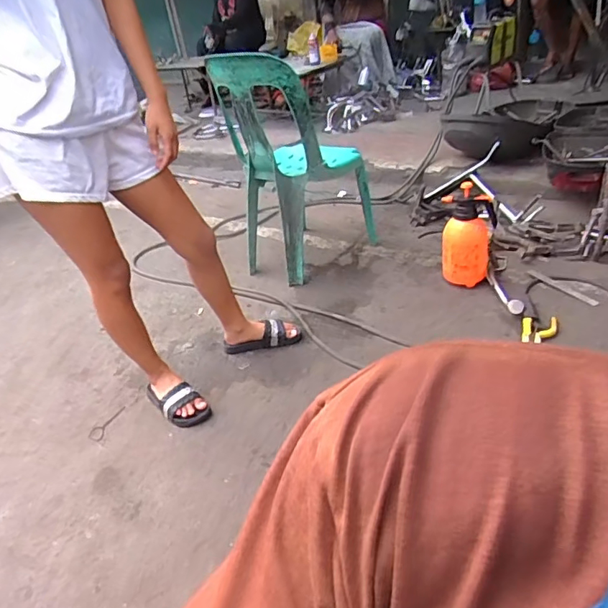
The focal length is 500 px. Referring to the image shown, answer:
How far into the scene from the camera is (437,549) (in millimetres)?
169

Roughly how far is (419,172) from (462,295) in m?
1.151

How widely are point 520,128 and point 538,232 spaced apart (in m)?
0.589

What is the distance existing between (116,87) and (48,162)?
20.4cm

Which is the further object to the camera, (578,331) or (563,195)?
(563,195)

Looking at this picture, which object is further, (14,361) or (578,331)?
(14,361)

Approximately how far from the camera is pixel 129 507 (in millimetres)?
1059

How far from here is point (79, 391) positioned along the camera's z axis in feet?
4.691

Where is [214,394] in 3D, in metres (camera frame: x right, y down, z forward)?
(-0.238, 0.242, 1.329)

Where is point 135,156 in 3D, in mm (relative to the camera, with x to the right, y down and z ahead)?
(-352, -308, 1044)

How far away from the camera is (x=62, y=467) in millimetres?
1195

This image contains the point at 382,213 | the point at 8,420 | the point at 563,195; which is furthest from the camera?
the point at 382,213

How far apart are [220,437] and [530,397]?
1098 mm

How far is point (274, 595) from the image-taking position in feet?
0.664

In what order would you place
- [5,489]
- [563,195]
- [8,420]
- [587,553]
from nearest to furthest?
[587,553]
[5,489]
[8,420]
[563,195]

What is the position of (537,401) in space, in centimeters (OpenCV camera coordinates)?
(8.3, 3.4, 17.7)

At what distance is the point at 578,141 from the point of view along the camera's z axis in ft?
7.058

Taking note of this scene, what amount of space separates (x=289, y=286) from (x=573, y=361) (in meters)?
1.617

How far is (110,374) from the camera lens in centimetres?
148.3

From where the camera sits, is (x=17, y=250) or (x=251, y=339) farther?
(x=17, y=250)

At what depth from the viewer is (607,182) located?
1.751m

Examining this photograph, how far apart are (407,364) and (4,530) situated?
1176 mm

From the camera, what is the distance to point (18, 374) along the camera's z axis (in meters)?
1.546
